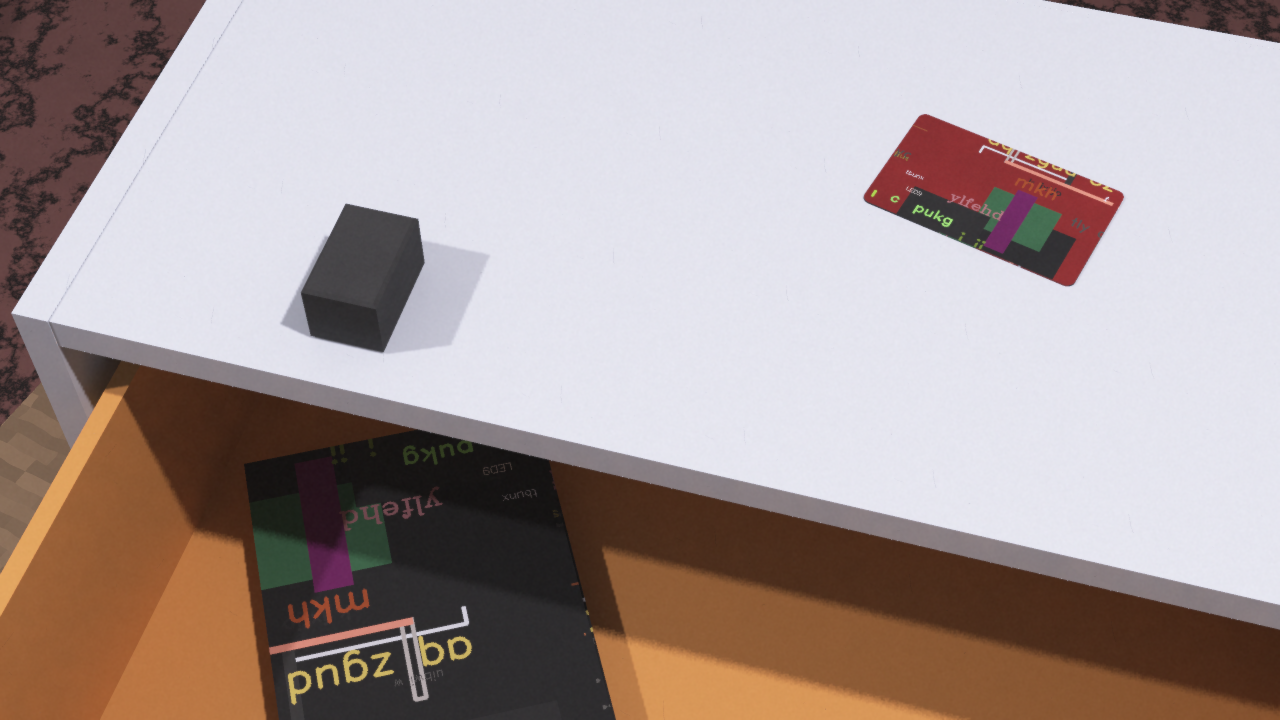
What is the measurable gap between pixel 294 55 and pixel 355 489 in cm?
18.5

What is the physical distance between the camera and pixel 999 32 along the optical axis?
75.5cm

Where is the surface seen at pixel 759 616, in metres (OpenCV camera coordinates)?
(0.050, 0.108, 0.769)

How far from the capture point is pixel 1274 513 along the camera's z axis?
2.011 ft

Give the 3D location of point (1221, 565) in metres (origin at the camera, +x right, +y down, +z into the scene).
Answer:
(0.191, 0.067, 0.601)

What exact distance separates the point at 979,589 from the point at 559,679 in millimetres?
184

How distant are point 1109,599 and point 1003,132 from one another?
0.21 meters

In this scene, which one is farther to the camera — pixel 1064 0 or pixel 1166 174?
pixel 1064 0

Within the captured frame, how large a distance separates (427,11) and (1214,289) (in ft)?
1.10

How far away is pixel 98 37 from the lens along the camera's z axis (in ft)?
8.21

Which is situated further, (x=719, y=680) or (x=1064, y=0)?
(x=1064, y=0)

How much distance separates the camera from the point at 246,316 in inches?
26.17

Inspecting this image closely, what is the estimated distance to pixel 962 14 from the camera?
2.499 ft

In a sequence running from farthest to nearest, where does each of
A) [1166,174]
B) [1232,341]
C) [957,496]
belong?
1. [1166,174]
2. [1232,341]
3. [957,496]

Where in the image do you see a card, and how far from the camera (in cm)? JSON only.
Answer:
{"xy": [995, 199], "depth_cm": 69.8}

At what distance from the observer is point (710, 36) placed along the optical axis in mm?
754

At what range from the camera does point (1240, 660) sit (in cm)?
75.7

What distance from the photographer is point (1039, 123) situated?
0.72m
